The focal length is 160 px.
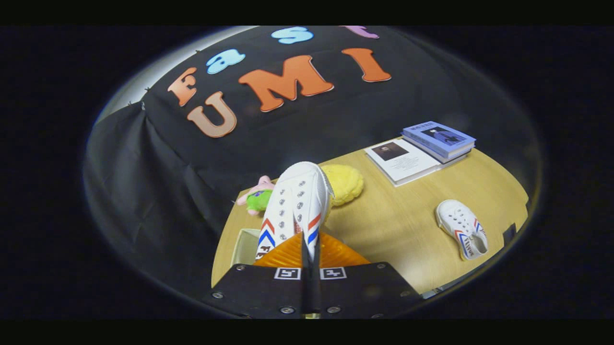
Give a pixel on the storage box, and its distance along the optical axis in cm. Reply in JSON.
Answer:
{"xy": [244, 245], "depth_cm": 28.7}

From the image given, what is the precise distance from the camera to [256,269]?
71 mm

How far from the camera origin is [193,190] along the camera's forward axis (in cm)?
82.9

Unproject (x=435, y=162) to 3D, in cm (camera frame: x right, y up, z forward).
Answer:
(39.6, 6.1, 38.7)

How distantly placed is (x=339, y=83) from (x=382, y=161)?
0.45 meters

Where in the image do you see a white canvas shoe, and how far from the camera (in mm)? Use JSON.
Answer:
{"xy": [297, 201], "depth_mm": 164}

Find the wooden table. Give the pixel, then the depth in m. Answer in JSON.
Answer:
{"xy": [398, 230], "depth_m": 0.314}

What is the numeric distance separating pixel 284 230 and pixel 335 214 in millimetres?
317

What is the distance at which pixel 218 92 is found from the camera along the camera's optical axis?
55.2cm

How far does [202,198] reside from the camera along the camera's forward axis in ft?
2.86

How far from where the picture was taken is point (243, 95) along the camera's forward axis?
0.59 meters

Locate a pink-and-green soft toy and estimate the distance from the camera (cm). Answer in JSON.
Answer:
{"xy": [256, 196], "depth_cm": 51.9}

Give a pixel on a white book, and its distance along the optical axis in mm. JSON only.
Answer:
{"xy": [403, 162], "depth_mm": 461}

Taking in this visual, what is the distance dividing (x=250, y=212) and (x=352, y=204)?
359mm

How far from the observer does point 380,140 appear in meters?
0.78

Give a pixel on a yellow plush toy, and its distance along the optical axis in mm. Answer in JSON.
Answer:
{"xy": [344, 184], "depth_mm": 404}

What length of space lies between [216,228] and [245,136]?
79.6cm

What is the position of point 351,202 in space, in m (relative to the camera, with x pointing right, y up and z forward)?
(0.120, -0.081, 0.455)

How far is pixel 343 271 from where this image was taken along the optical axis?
7.1 cm

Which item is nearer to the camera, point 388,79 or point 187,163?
point 388,79

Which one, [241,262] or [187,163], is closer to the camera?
[241,262]

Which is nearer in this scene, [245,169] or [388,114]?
[388,114]

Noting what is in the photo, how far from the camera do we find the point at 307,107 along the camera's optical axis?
65.4 centimetres
